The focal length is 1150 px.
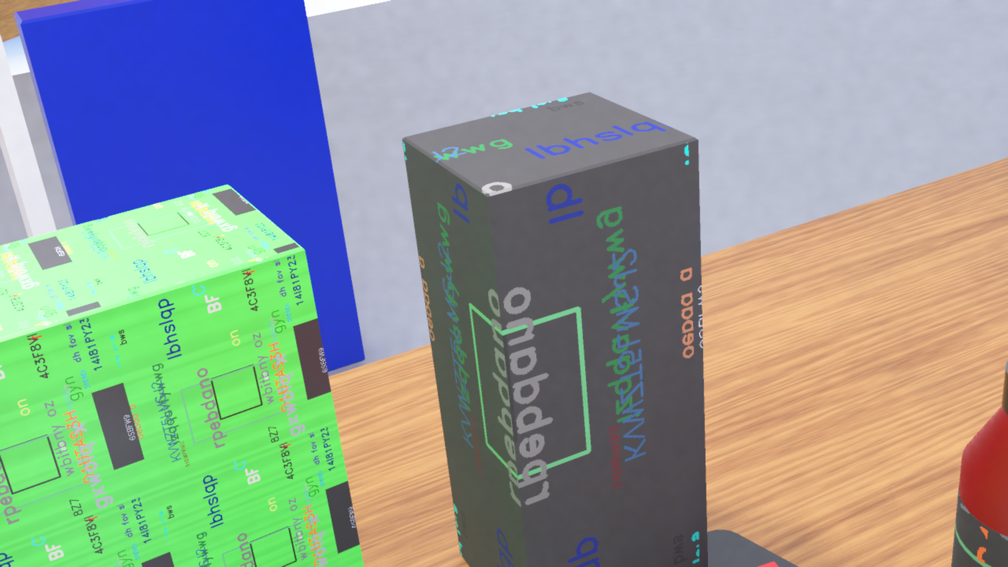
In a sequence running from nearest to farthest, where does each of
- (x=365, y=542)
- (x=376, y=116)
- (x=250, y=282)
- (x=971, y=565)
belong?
1. (x=250, y=282)
2. (x=971, y=565)
3. (x=365, y=542)
4. (x=376, y=116)

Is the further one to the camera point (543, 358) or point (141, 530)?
point (543, 358)

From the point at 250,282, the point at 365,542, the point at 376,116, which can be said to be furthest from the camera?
the point at 376,116

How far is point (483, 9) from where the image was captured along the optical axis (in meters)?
4.52

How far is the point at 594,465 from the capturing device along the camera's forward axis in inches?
15.99

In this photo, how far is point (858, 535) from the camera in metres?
0.47

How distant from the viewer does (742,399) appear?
1.880ft

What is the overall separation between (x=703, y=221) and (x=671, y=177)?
2.13m

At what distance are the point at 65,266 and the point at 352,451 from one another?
0.29m

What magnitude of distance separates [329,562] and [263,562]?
0.066ft

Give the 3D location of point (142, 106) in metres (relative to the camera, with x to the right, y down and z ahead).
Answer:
(-0.540, -0.264, 1.726)

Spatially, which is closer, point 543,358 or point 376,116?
point 543,358

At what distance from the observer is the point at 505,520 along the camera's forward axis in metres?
0.42

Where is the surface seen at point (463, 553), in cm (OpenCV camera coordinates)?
(-1.7, 11.2, 48.0)

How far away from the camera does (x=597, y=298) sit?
380 mm

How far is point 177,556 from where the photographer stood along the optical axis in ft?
0.99

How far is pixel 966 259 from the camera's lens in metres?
0.69

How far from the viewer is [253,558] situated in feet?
1.03

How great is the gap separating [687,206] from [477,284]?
0.07 meters

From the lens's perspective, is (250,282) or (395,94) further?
(395,94)

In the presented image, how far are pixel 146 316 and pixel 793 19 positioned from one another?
3.91 metres

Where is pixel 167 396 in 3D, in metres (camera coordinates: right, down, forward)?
(-0.083, 0.028, 0.284)

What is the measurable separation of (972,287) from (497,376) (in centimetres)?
38.3
